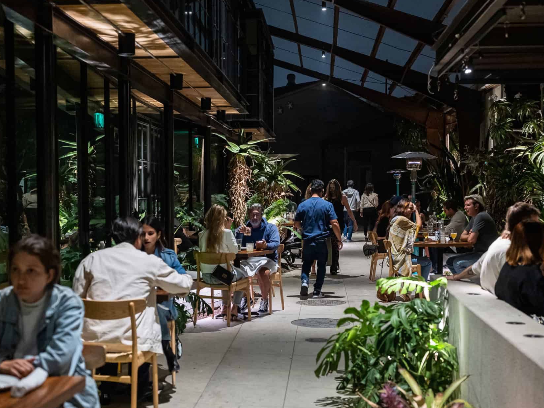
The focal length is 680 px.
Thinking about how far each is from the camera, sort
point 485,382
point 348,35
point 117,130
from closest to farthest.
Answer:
point 485,382 < point 117,130 < point 348,35

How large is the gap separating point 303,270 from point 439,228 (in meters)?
2.04

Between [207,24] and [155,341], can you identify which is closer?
[155,341]

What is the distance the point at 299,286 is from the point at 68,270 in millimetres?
5584

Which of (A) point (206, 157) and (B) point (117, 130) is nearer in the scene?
(B) point (117, 130)

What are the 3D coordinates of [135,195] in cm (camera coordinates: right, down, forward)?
(-183, -12, 903)

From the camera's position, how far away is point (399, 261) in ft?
33.0

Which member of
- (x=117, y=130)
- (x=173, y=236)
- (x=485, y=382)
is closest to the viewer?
(x=485, y=382)

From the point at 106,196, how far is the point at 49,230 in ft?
5.89

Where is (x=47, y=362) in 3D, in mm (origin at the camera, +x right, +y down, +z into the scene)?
(-954, 673, 2848)

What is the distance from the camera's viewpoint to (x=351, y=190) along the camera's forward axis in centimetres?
1939

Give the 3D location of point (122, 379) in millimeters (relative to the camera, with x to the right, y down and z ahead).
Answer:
(-1002, 1177, 4506)

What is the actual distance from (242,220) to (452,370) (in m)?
9.78

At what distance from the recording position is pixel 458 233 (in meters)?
9.34

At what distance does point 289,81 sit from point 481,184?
16.5 metres

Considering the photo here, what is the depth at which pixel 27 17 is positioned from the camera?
464 cm

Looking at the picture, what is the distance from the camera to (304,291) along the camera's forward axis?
9642mm

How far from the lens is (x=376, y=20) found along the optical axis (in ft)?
40.0

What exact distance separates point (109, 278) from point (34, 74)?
1.66 m

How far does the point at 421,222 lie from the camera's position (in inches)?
515

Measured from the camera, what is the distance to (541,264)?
4343 millimetres

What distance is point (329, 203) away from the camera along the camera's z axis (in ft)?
32.6

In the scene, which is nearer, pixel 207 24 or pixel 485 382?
pixel 485 382
